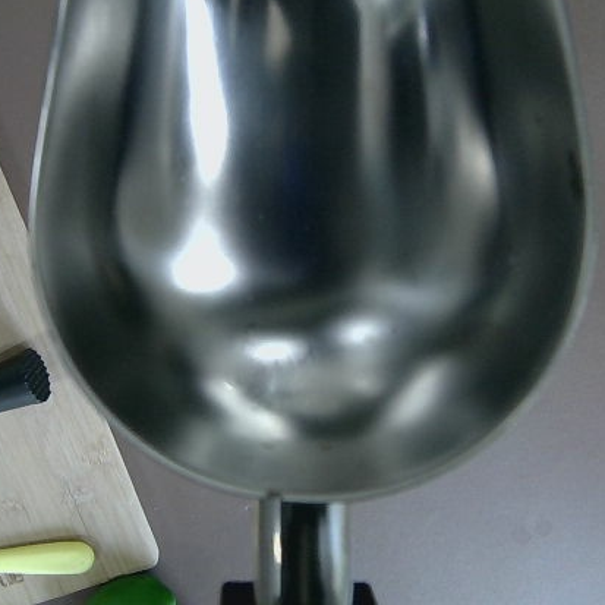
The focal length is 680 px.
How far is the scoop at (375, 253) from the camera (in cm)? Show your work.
Physical size ≈ 15.8 cm
Endpoints: (34, 253), (589, 253)
Apparent size = 589 - 34 = 555 px
Distance = focal length * physical size / apparent size = 680 * 15.8 / 555 = 19.4 cm
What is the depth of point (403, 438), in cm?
18.1
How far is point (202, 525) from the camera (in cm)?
44.2
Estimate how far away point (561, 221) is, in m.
0.194
